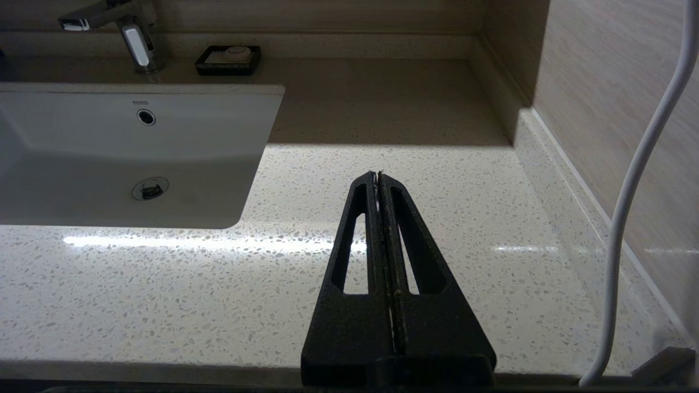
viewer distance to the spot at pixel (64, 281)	30.9 centimeters
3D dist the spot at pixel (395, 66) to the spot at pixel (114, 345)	54.6 centimeters
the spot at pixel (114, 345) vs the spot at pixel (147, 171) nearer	the spot at pixel (114, 345)
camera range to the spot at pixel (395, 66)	60.8 centimeters
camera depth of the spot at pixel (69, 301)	29.6 centimeters
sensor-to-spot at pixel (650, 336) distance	24.4 centimeters
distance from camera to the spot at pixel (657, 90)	25.8 centimeters
